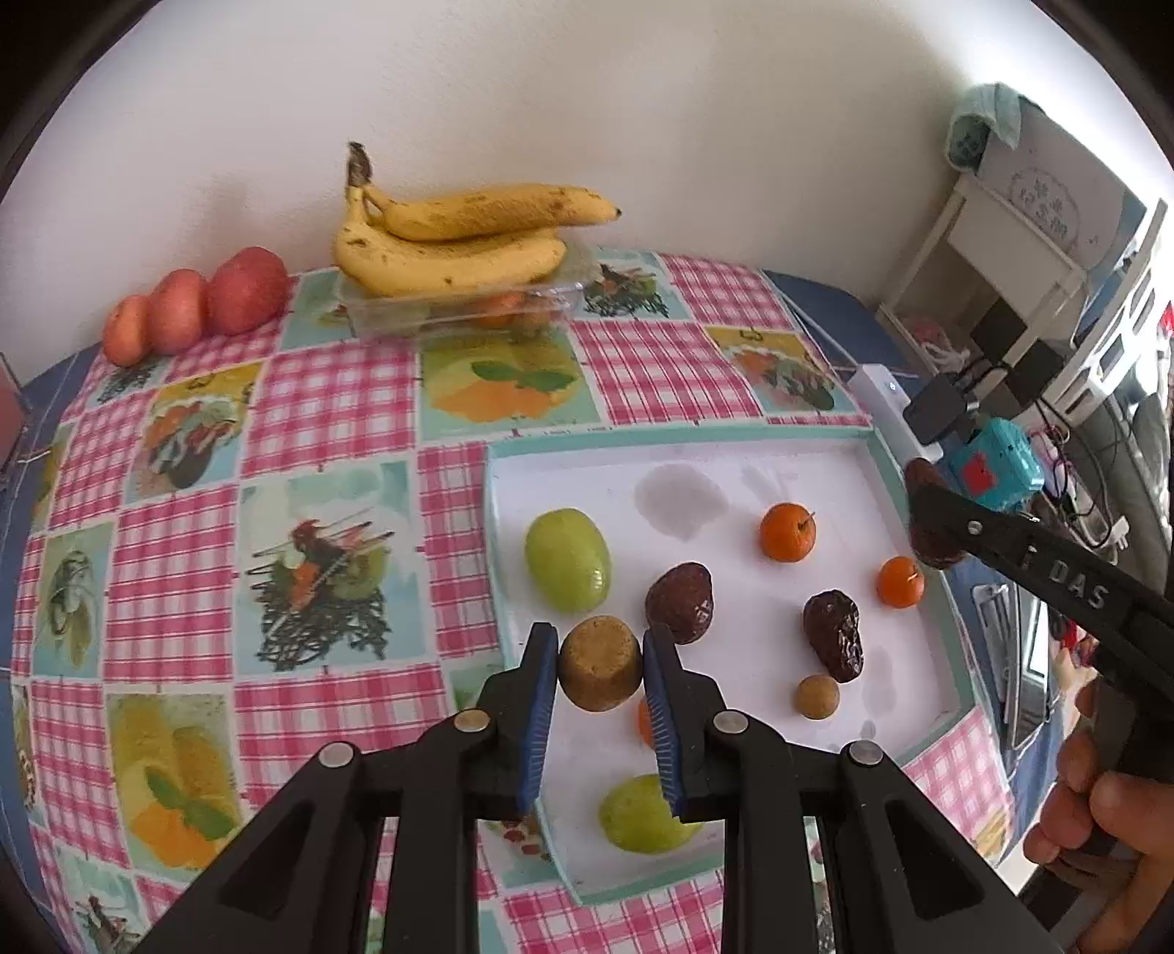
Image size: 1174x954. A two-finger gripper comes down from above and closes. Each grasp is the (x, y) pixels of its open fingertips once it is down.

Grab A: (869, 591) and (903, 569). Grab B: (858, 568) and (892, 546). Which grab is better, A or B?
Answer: A

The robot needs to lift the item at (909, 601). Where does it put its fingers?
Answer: [[869, 562], [911, 614]]

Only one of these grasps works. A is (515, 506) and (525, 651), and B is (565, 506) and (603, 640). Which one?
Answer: B

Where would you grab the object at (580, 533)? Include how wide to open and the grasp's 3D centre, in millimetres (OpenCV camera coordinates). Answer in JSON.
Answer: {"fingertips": [[560, 498], [596, 653]], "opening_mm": 86, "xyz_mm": [-9, 28, 229]}

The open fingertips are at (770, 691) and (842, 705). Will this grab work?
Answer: Yes

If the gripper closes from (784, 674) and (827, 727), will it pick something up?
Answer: Yes

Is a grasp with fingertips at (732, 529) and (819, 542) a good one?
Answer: Yes

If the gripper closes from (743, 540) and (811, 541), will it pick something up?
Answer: Yes

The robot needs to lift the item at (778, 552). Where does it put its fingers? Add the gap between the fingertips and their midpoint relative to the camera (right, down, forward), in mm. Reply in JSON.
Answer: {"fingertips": [[751, 504], [805, 577]], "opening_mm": 57, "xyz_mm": [114, 15, 263]}

